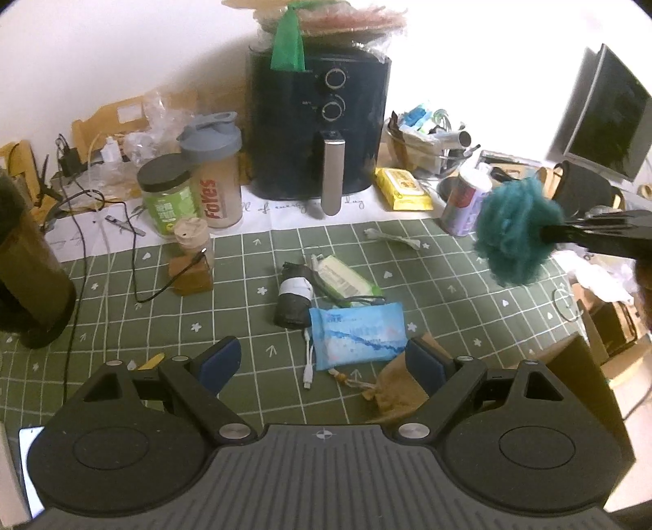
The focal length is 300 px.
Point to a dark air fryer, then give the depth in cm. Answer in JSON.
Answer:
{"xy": [319, 131], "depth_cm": 45.0}

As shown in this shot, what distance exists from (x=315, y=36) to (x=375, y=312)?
388mm

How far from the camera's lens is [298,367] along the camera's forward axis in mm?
360

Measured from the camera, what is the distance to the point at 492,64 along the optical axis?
69.3cm

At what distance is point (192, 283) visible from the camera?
39.4 centimetres

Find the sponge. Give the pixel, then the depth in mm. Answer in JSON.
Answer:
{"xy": [516, 232], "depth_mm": 265}

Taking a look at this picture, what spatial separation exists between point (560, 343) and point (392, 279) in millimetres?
282

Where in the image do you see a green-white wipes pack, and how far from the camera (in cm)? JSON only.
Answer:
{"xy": [346, 278], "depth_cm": 43.0}

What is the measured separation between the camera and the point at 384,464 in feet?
0.161

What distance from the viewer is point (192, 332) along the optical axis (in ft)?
1.230

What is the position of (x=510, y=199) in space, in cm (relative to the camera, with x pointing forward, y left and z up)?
(27.1, -19.8, 7.7)

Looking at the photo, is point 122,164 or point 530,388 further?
point 122,164

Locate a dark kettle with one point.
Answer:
(24, 265)

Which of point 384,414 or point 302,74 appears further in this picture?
point 302,74

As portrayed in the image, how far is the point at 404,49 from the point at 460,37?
19.4 cm

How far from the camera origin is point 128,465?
0.041 meters

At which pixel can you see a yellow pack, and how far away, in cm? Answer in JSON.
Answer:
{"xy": [404, 189], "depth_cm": 56.8}

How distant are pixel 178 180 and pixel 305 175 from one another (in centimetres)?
21.8

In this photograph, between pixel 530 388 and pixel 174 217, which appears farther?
pixel 174 217

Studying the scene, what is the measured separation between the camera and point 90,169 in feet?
1.654

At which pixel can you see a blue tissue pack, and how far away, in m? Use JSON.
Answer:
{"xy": [355, 336], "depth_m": 0.374}

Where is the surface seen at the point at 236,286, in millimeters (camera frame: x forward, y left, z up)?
(431, 128, -21)

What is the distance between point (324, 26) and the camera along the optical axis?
301mm
